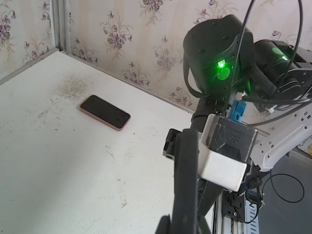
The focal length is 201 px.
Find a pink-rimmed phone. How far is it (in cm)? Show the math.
Location: (105, 112)
Opposite edges: (83, 100), (126, 124)
Apparent span = √((126 - 83)² + (124 - 100)²) = 49 px
Actual span ≈ 15.5 cm
Distance = focal length × actual span / apparent span = 201 × 15.5 / 49 = 63.6 cm
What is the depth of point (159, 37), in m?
0.753
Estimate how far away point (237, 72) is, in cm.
23.3
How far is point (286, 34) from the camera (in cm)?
66.2
